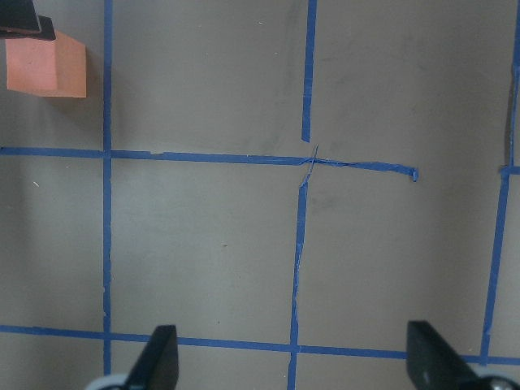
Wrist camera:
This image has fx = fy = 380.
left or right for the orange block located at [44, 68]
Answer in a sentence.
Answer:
The orange block located at [44, 68] is positioned to the gripper's left.
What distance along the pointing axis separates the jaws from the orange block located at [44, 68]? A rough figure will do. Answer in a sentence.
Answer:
The approach depth from the fingertips to the orange block located at [44, 68] is about 26cm.
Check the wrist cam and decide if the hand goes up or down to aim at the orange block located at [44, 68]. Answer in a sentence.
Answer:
For the fingers to point right at the orange block located at [44, 68], the wrist-cam view says move up.
